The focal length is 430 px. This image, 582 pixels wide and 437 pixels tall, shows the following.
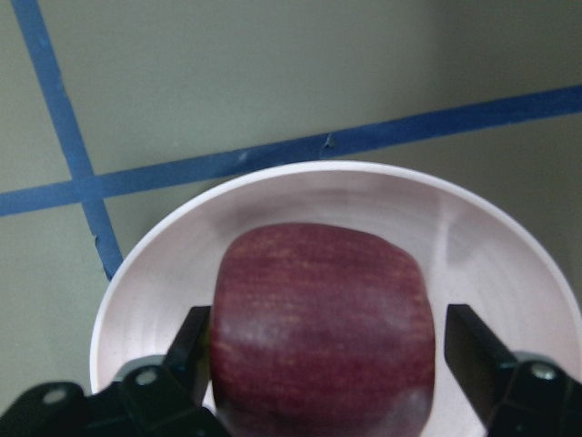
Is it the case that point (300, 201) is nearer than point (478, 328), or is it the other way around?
point (478, 328)

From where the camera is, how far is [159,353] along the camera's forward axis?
186mm

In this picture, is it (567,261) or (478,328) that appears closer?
(478,328)

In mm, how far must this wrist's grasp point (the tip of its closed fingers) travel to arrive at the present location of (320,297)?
41

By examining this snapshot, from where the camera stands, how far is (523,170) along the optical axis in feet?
0.541

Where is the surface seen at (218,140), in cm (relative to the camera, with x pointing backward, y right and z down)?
(-16.6, -3.1, -3.0)

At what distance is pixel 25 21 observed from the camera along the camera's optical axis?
0.155 meters

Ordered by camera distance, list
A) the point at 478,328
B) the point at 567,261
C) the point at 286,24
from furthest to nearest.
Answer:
the point at 567,261
the point at 286,24
the point at 478,328

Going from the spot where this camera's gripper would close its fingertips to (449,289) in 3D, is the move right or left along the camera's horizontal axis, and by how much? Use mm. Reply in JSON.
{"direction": "right", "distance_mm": 52}

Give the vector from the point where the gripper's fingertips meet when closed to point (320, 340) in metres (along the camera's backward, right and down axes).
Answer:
(0.041, -0.005, -0.004)

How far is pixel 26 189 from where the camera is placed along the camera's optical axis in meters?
0.177

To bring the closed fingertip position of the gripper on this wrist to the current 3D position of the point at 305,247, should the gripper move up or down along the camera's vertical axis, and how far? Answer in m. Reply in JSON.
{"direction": "up", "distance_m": 0.029}

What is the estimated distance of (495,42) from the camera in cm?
15.1

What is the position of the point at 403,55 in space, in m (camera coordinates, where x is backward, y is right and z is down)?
(-0.154, 0.038, -0.058)

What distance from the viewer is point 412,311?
4.93 inches

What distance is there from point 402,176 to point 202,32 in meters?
0.088

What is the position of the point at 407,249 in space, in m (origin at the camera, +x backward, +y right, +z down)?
(-0.173, 0.045, 0.013)

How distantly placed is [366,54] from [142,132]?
0.090 metres

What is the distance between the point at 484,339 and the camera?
0.390 feet

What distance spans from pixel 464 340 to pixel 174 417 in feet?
0.281

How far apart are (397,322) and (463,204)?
5.1 cm

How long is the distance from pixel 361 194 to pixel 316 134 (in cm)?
3.0

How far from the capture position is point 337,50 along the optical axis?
154 mm

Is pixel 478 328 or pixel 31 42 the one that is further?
pixel 31 42

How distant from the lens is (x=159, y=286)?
0.172 m

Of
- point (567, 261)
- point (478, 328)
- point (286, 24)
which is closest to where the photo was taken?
point (478, 328)

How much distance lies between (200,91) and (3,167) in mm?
89
